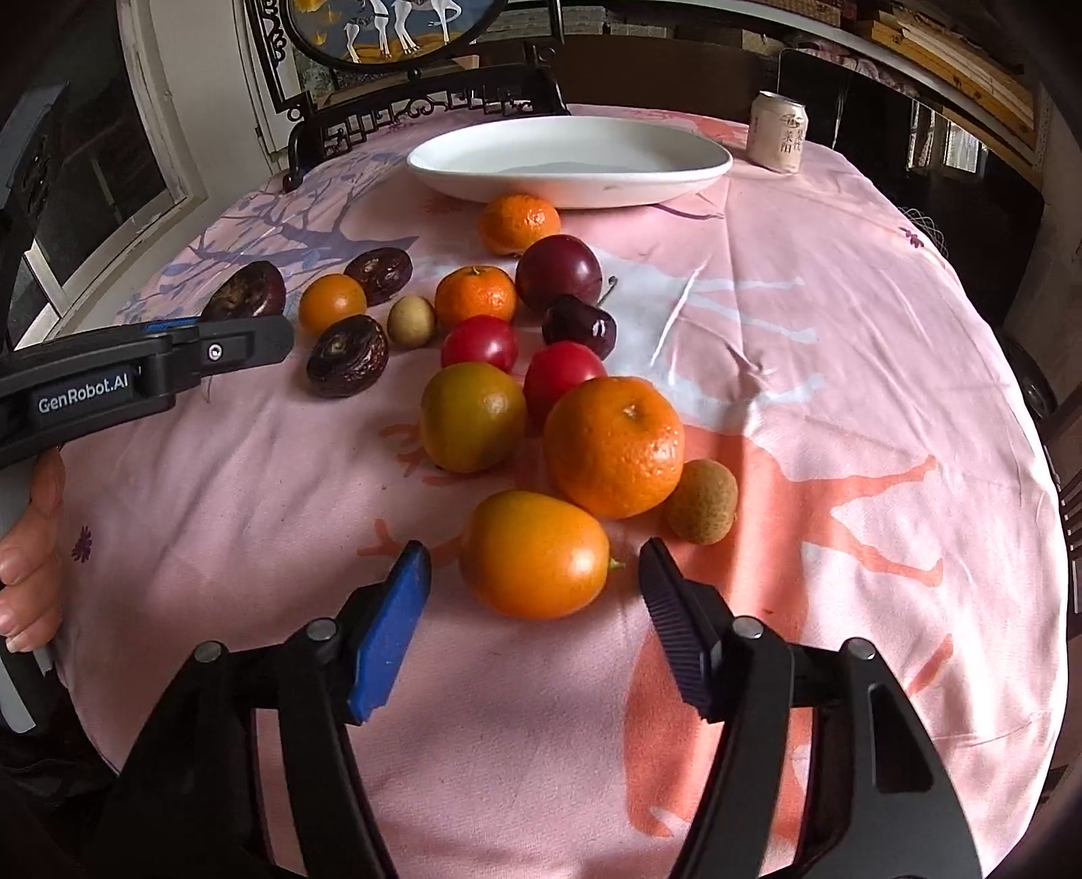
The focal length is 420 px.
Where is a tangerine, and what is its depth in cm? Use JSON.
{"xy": [614, 437], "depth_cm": 10.4}
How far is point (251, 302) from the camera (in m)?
0.125
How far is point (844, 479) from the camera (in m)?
0.128
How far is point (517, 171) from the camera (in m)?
0.304
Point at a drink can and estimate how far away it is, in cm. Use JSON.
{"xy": [768, 141], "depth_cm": 30.1}
